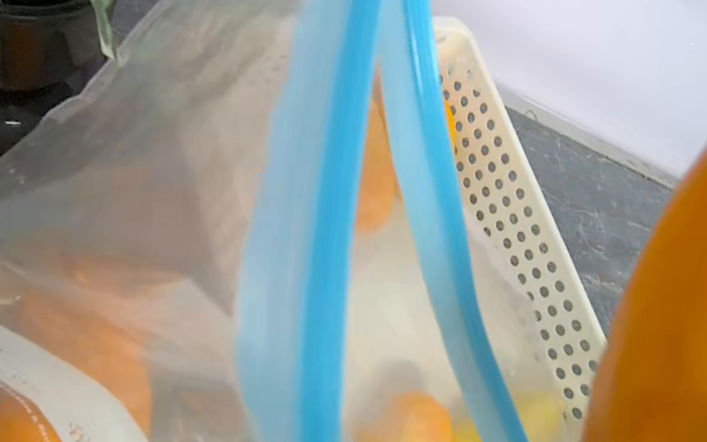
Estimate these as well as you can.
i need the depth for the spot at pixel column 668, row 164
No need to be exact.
30 inches
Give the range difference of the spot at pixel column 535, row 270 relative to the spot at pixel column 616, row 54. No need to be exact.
-5 inches
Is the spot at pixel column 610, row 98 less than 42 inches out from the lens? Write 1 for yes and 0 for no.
1
